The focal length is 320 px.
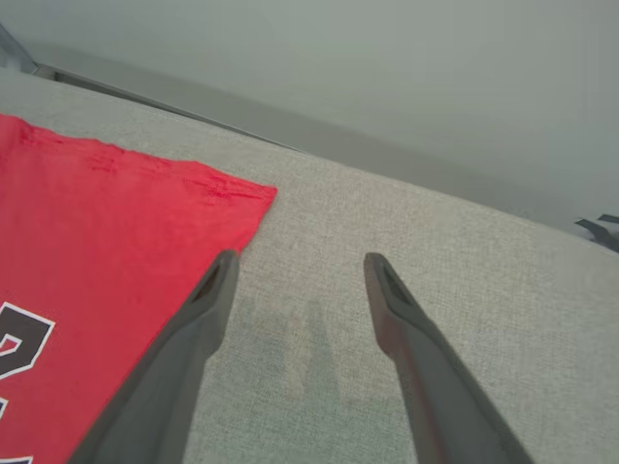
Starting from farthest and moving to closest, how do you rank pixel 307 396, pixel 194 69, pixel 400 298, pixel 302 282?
pixel 194 69 > pixel 302 282 > pixel 307 396 > pixel 400 298

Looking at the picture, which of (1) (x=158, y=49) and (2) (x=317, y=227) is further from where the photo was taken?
(1) (x=158, y=49)

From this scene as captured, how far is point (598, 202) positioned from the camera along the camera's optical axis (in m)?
0.44

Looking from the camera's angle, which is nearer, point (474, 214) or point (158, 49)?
point (474, 214)

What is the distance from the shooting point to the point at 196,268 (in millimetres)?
228

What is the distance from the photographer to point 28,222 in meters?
0.22

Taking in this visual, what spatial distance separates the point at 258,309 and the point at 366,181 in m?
0.15

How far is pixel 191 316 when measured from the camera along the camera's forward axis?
0.08 metres

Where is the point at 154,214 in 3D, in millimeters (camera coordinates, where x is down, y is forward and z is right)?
(-13, 241, -123)

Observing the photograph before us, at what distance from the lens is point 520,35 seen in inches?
11.15

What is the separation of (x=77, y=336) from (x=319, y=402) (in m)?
0.17

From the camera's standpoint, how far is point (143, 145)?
0.886 ft

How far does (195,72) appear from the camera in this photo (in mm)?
466

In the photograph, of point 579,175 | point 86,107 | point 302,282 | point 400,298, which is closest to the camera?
point 400,298

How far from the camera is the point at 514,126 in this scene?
0.37 m

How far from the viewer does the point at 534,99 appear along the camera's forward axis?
33.6cm

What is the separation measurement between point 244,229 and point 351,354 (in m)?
0.12

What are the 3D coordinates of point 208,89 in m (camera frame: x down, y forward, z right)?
(-0.228, 0.492, -0.161)

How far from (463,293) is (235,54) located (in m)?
0.39

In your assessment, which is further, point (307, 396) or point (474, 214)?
point (474, 214)

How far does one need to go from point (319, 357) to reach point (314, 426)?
0.139ft

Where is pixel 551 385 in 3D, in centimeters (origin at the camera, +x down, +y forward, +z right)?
(11.2, 23.6, 17.6)

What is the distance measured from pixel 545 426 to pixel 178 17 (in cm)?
54.9
